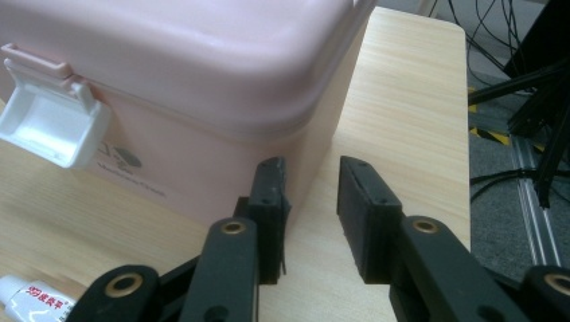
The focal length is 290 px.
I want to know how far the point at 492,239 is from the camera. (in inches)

34.8 in

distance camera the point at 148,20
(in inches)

3.8 in

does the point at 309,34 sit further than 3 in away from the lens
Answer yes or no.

yes

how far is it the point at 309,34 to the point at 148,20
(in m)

0.055 m

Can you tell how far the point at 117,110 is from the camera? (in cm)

13.4 cm

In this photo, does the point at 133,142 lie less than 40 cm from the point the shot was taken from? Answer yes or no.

yes

